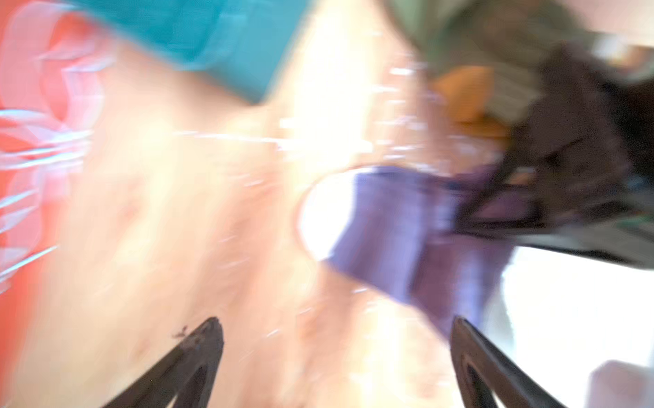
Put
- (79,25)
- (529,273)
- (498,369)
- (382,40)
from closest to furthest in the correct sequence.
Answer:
(498,369) → (529,273) → (382,40) → (79,25)

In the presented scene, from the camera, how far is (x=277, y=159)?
250 millimetres

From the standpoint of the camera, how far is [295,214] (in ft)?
0.781

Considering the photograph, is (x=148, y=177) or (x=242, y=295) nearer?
(x=242, y=295)

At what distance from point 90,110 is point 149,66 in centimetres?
13.6

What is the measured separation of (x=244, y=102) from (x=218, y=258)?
17.0 centimetres

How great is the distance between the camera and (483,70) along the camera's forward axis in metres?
0.176

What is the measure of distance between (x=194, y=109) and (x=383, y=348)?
0.327 m

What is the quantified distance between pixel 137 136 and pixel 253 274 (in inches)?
10.08

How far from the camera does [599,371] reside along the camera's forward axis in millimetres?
154

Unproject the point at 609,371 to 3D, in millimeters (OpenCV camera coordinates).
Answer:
(186, 103, 153)

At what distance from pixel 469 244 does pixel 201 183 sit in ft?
0.935

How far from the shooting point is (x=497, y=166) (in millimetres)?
145

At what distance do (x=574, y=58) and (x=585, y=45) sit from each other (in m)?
0.128

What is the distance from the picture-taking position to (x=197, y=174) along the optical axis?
287 mm

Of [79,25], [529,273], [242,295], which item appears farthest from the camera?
[79,25]

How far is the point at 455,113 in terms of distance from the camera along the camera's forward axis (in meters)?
0.180

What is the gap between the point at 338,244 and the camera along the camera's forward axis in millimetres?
219

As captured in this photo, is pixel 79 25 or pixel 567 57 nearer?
pixel 567 57

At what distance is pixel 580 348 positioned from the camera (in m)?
0.158

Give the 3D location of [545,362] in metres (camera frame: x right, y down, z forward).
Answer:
(0.153, 0.105, 0.164)

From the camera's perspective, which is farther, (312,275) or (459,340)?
(312,275)

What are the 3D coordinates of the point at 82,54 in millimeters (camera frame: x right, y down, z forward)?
(-378, -215, 362)
